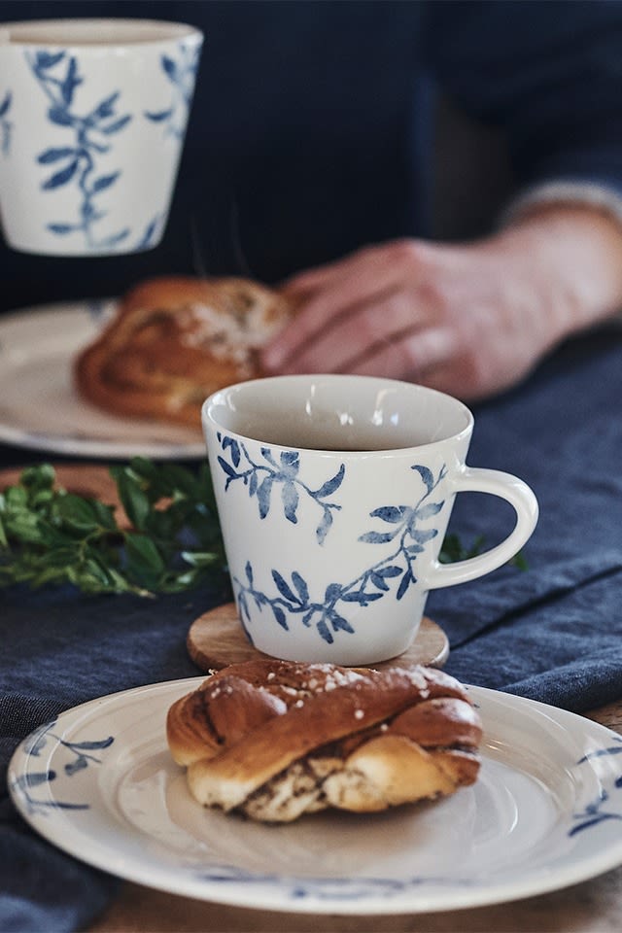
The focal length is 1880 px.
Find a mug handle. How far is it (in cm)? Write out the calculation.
Position in the image: (506, 545)
Edge pixels: (453, 585), (516, 477)
Span in the image = sqrt((516 - 453)^2 + (585 - 477)^2) = 125 px
Physical span: about 4.4 cm
Depth = focal length * physical span / span in the image = 1880 * 4.4 / 125 = 66.2 cm
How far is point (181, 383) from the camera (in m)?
0.955
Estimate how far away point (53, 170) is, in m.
0.739
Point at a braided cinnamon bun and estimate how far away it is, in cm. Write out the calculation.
Position in the image: (324, 738)
Edge pixels: (169, 741), (481, 732)
Span in the image = sqrt((481 - 169)^2 + (741 - 732)^2) = 312 px
Physical span: about 9.4 cm
Depth = focal length * physical span / span in the image = 1880 * 9.4 / 312 = 56.6 cm
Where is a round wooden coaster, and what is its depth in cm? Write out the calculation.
Position in the image: (233, 645)
Edge pixels: (187, 639), (447, 649)
Span in the image = sqrt((447 - 187)^2 + (649 - 639)^2) = 260 px
Physical span: about 9.4 cm
Depth = focal length * physical span / span in the image = 1880 * 9.4 / 260 = 68.0 cm
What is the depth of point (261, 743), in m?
0.558
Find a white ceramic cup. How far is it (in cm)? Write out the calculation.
Position in the image: (343, 509)
Edge pixels: (296, 378), (396, 655)
Span in the image = sqrt((396 - 296)^2 + (655 - 378)^2) = 294 px
Physical span: about 10.2 cm
Depth = focal length * physical span / span in the image = 1880 * 10.2 / 294 = 65.2 cm
